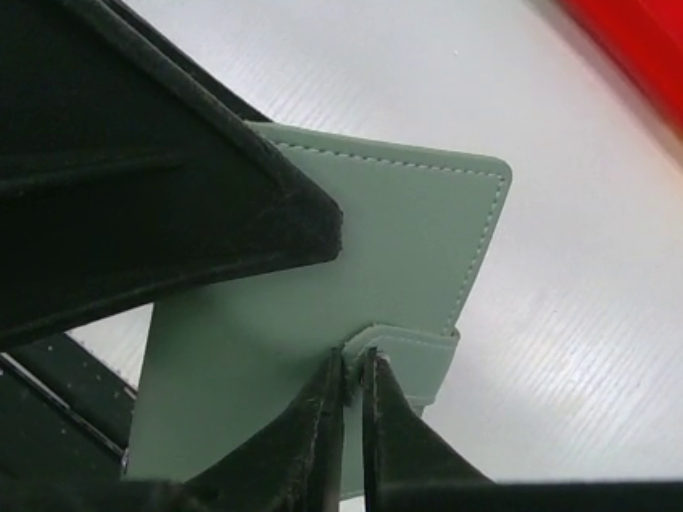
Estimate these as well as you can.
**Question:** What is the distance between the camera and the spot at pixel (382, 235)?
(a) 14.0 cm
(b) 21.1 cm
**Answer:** (a) 14.0 cm

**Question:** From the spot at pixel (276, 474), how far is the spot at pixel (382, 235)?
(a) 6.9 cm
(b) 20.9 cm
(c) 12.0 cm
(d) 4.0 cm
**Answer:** (a) 6.9 cm

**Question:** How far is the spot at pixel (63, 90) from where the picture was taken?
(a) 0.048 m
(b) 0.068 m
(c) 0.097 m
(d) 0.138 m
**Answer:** (c) 0.097 m

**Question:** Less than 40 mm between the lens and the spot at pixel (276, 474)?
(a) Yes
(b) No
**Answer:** (b) No

